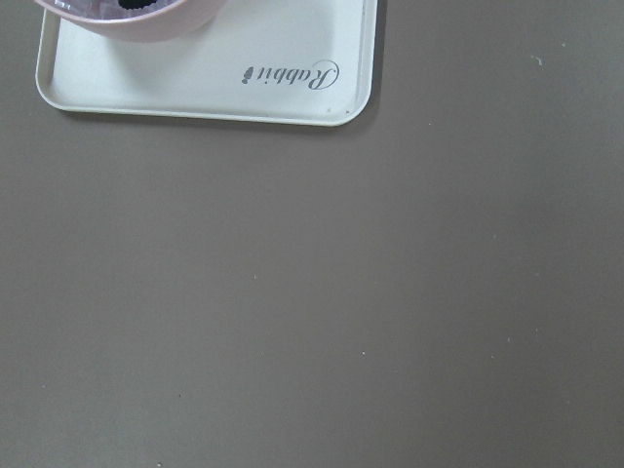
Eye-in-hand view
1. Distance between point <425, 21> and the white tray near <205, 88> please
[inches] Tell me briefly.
My estimate is 8.1 inches.
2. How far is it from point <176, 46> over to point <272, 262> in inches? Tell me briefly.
8.5 inches or so.
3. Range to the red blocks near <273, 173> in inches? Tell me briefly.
The camera can't see the red blocks from here.
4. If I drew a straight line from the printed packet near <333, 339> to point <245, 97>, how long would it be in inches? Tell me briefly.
I don't see any printed packet in this image.
